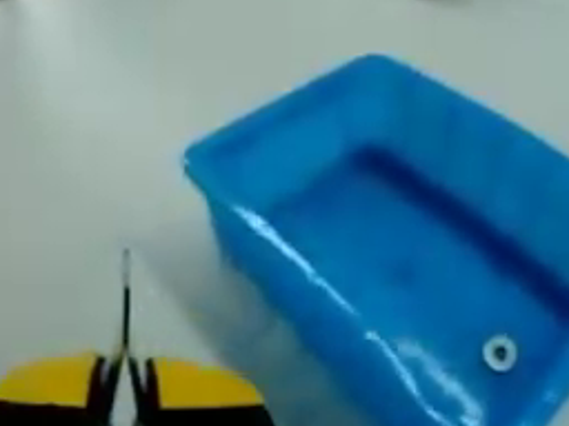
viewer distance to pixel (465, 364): 17.4 centimetres
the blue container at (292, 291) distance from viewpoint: 16.8 centimetres
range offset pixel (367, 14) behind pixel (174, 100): 7.5 centimetres
